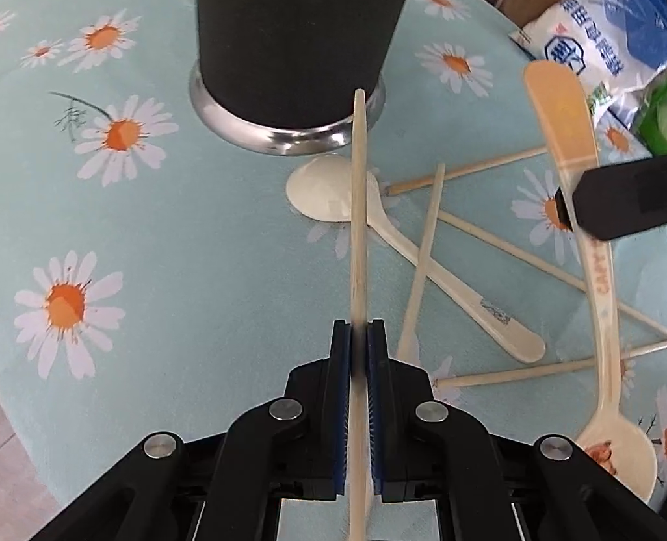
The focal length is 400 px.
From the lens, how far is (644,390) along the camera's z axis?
0.600 ft

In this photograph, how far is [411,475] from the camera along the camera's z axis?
0.07 meters

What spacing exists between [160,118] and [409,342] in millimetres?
176

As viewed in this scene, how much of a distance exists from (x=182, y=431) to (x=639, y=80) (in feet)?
1.32

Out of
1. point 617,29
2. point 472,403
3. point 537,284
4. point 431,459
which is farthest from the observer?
point 617,29

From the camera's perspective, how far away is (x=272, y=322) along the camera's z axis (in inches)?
6.66

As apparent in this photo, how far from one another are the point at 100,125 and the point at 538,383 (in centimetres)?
27.3

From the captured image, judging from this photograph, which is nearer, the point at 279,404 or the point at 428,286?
the point at 279,404

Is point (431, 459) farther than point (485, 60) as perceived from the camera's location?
No

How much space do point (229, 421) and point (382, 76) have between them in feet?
0.71

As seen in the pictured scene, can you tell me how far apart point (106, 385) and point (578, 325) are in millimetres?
236

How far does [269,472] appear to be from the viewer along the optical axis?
0.221ft

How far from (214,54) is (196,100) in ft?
0.14

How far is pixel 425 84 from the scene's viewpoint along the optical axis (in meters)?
0.24

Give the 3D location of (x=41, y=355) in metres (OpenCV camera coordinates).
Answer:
(-0.131, 0.041, 0.143)

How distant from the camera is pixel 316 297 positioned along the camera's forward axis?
17.7 cm

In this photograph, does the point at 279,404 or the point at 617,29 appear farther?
the point at 617,29

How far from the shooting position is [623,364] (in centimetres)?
18.7

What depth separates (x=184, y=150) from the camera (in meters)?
0.19

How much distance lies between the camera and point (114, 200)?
6.95 inches

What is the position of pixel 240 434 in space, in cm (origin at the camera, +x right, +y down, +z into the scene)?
(-1.9, 3.3, 7.5)

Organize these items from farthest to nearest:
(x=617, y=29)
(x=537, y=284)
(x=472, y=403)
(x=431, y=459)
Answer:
1. (x=617, y=29)
2. (x=537, y=284)
3. (x=472, y=403)
4. (x=431, y=459)

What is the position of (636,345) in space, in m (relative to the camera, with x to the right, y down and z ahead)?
(0.185, 0.052, 0.194)
